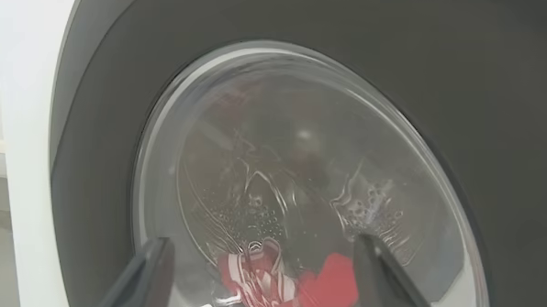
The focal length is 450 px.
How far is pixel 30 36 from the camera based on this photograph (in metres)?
0.413

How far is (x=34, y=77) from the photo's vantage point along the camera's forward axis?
16.47 inches

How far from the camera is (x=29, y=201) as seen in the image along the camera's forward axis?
0.447m

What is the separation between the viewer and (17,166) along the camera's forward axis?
0.440 meters

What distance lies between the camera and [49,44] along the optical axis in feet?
1.352

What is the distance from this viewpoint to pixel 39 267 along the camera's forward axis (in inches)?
18.23

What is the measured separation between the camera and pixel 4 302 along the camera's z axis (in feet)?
3.237

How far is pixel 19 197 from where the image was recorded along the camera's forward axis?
17.62 inches

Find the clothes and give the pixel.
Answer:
(308, 290)
